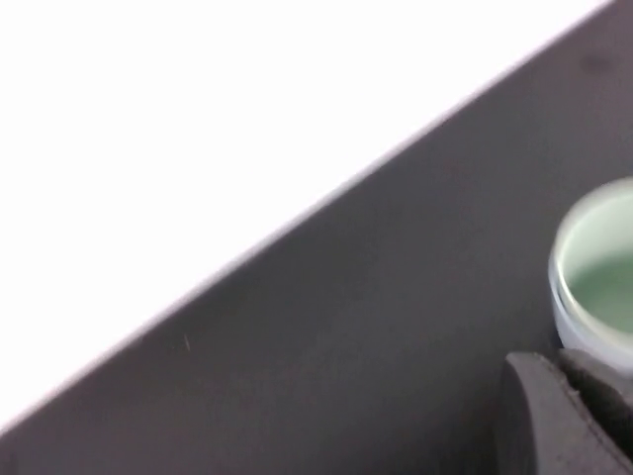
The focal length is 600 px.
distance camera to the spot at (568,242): 284 millimeters
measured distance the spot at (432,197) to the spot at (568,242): 147 millimeters
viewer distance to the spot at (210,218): 428 millimeters
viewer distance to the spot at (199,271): 443 millimeters
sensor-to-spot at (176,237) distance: 426 millimeters
